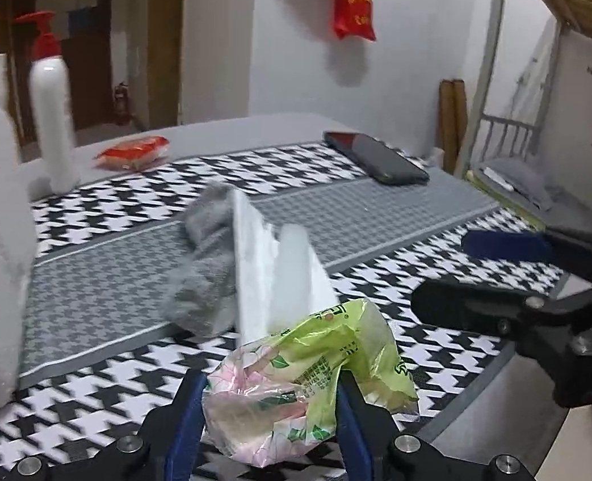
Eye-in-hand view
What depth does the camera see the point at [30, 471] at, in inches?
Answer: ~2 inches.
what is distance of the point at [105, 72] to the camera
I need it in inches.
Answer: ~117 inches.
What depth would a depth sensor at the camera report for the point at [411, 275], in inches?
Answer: ~10 inches.
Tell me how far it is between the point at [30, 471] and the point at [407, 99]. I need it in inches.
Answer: ~85 inches.
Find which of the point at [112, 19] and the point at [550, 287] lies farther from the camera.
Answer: The point at [112, 19].
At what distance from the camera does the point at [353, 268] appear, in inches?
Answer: ~10 inches.
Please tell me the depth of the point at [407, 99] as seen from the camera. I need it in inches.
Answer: ~74 inches.
